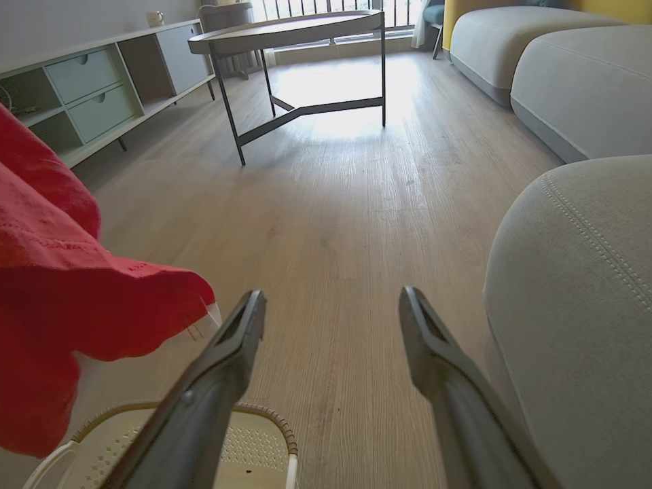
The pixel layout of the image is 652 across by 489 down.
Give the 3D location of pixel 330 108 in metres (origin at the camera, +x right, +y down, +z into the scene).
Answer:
(0.020, -0.613, 1.508)

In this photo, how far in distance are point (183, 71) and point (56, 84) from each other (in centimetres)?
86.5

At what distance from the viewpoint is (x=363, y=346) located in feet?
2.063

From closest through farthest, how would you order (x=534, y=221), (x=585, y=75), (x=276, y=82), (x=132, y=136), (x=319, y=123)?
1. (x=534, y=221)
2. (x=585, y=75)
3. (x=319, y=123)
4. (x=132, y=136)
5. (x=276, y=82)

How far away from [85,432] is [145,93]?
195.0 cm

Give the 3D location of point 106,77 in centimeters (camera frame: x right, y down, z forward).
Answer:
(-94.5, -72.0, 142.4)

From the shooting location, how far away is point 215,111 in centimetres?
213.9

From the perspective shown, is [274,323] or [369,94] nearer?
[274,323]

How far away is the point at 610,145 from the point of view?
30.62 inches

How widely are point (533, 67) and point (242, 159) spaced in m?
1.135

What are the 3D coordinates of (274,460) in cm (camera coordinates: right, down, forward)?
(-5.8, 24.3, 37.5)

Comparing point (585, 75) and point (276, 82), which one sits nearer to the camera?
point (585, 75)

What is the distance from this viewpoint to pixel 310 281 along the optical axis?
0.792 metres

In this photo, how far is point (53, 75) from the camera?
118.3 centimetres

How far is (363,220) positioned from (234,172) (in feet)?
2.149

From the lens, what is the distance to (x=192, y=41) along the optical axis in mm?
1194

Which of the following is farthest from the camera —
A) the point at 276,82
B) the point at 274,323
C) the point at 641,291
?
the point at 276,82

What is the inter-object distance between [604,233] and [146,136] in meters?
2.181

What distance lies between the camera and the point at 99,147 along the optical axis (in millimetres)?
1361

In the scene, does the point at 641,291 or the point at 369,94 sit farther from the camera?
the point at 369,94

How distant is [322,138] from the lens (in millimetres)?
1504

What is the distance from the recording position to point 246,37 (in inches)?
43.09

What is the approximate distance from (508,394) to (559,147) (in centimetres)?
83.9
